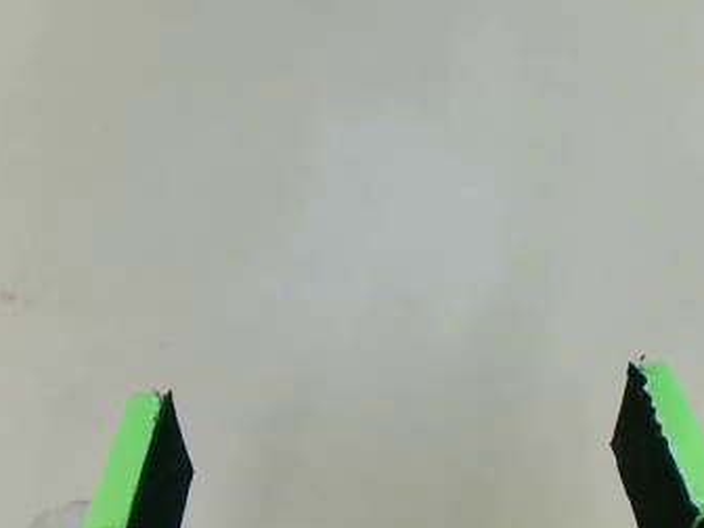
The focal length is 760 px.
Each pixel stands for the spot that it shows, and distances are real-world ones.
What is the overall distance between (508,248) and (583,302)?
0.048m

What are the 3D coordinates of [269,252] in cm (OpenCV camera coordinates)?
(-4.2, -0.6, 38.9)

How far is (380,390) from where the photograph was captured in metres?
0.378

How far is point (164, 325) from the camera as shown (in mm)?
388

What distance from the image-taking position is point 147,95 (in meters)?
0.402

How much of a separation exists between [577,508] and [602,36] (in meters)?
0.252

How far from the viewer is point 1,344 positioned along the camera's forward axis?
1.287 ft

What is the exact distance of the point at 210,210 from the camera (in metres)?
0.393

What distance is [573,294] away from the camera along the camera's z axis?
377mm

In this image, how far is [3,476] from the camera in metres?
0.384

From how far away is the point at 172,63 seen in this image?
40.3 cm

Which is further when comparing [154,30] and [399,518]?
[154,30]

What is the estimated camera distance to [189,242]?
15.44 inches

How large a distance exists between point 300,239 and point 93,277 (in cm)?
11.4

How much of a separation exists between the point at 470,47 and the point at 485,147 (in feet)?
0.186

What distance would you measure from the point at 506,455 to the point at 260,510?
0.127 metres

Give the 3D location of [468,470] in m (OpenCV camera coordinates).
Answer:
(0.058, 0.104, 0.371)

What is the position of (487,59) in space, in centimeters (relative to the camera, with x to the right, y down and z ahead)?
(7.2, -10.9, 39.2)

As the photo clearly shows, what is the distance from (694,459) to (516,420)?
27.4 centimetres
